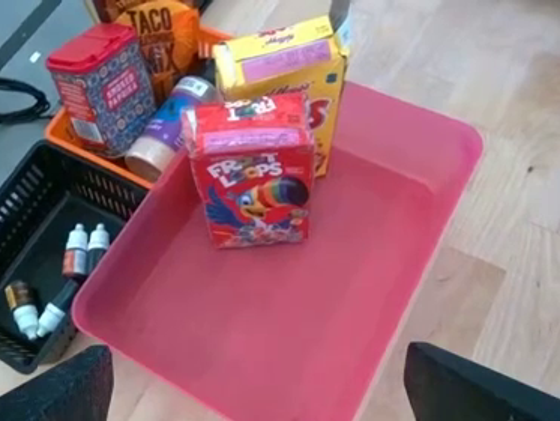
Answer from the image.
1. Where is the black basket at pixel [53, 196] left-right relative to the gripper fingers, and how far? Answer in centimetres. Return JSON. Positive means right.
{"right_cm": -14.4}
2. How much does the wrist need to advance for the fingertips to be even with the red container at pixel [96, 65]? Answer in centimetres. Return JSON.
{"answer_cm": 27.8}
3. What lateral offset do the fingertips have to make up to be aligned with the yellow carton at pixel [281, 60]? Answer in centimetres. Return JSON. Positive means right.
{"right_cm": 3.2}
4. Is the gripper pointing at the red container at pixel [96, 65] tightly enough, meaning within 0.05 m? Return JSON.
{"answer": false}
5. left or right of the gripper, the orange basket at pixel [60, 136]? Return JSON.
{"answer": "left"}
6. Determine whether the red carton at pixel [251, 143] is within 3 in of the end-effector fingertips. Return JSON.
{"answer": false}
